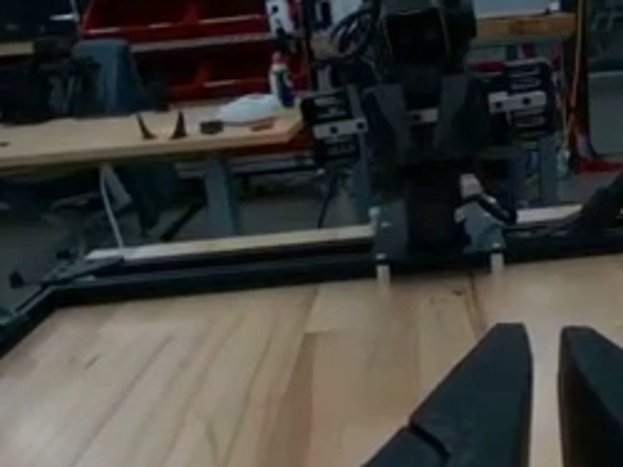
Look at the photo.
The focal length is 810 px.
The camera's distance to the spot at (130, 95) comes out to 12.4 feet.
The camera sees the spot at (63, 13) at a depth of 16.7 feet.
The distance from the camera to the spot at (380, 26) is 1.9 feet.
